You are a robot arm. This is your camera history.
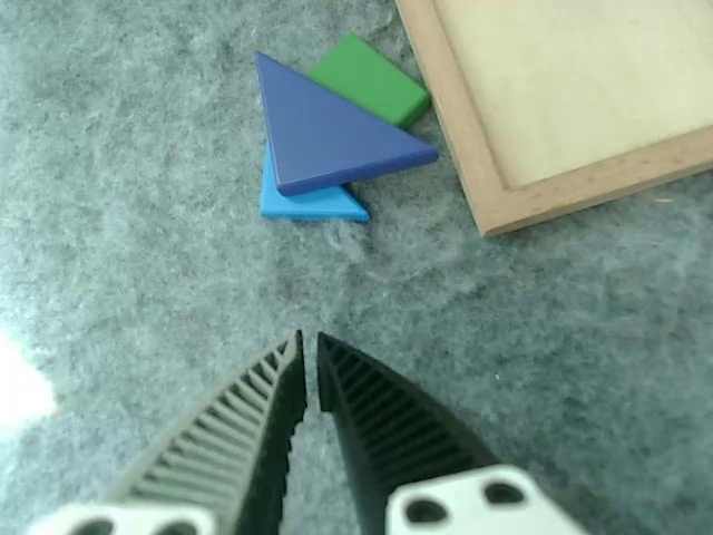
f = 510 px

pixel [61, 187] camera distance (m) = 0.18
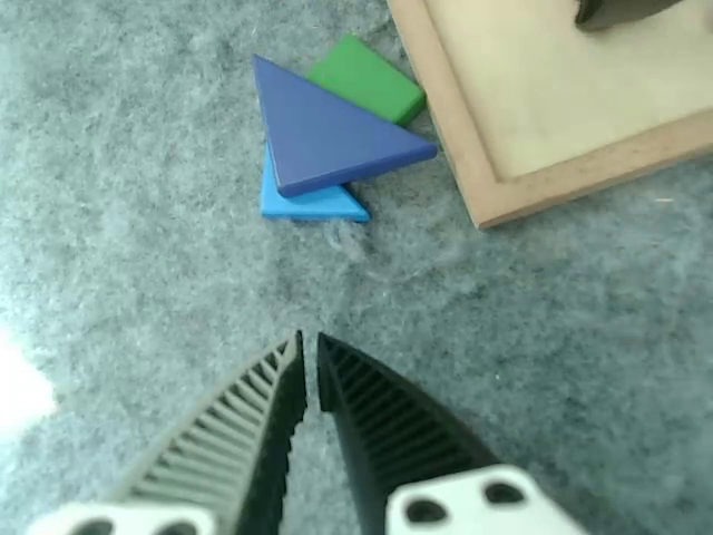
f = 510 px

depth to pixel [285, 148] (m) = 0.14
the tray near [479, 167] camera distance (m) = 0.15
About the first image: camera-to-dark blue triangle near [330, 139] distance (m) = 0.14
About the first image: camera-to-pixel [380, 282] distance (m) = 0.15
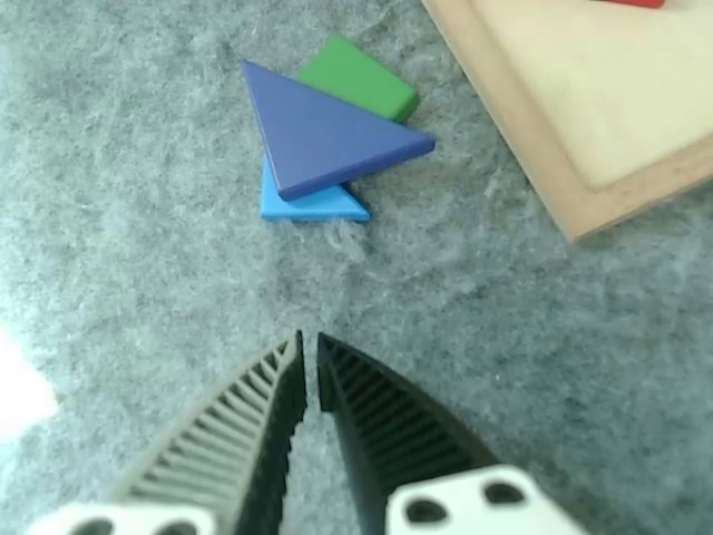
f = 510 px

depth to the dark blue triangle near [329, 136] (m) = 0.14
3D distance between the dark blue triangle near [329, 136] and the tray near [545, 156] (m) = 0.06
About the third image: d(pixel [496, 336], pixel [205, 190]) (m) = 0.10
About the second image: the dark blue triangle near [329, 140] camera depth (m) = 0.14
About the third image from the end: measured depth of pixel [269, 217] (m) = 0.16
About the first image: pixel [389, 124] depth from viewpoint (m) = 0.14
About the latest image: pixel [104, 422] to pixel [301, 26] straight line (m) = 0.14
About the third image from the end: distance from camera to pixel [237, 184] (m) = 0.17
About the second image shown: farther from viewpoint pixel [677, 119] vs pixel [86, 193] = pixel [86, 193]
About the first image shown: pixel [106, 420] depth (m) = 0.16
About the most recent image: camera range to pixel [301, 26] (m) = 0.17
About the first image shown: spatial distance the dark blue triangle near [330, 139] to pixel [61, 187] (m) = 0.10
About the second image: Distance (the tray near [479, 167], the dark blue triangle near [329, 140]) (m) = 0.04
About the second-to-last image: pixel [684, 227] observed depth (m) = 0.14
